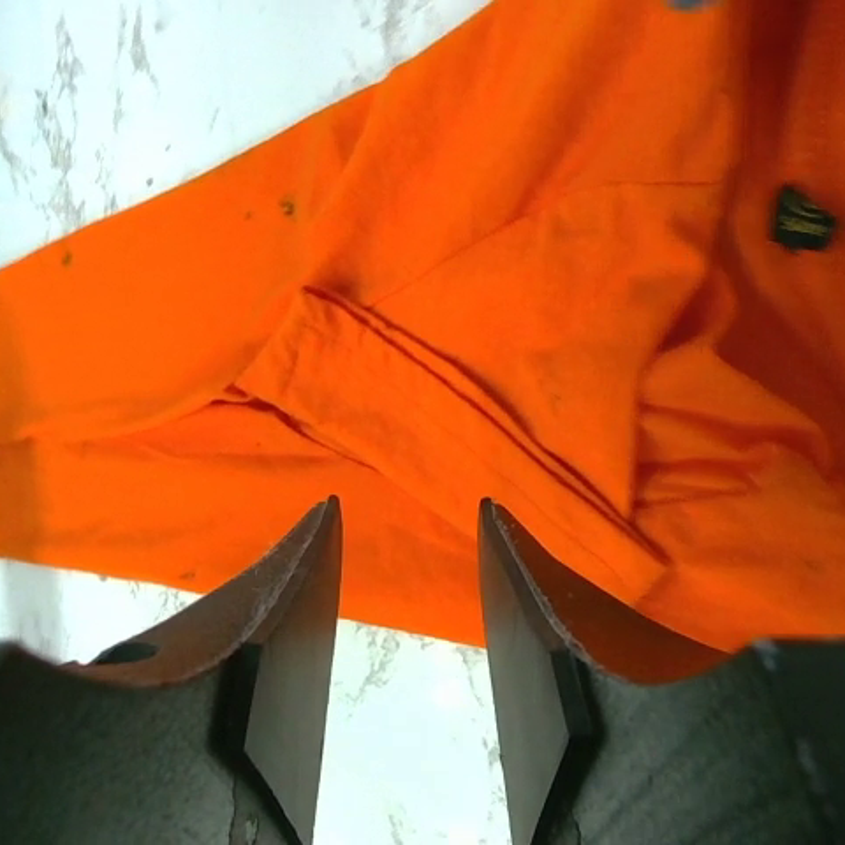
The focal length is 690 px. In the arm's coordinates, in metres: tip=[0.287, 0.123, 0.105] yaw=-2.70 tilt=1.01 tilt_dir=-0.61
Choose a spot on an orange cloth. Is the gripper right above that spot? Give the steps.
Orange cloth: at (500, 280)
Spot straight below the gripper: (565, 485)
Offset right in the picture: about -0.022 m
Offset up in the picture: about 0.063 m
Picture right, in the arm's axes = (cos(yaw), sin(yaw)) = (cos(-2.70), sin(-2.70)) = (-0.904, -0.427)
Picture up, in the arm's axes = (-sin(yaw), cos(yaw)) = (0.427, -0.904)
Move = offset right * picture right + offset up * picture up = -0.022 * (-0.904, -0.427) + 0.063 * (0.427, -0.904) = (0.047, -0.048) m
New position = tip + move = (0.287, 0.123) + (0.047, -0.048) = (0.334, 0.075) m
Length of the move = sqrt(0.047^2 + (-0.048)^2) = 0.067 m
Lined up (within 0.02 m)? 0.067 >= 0.02, so no
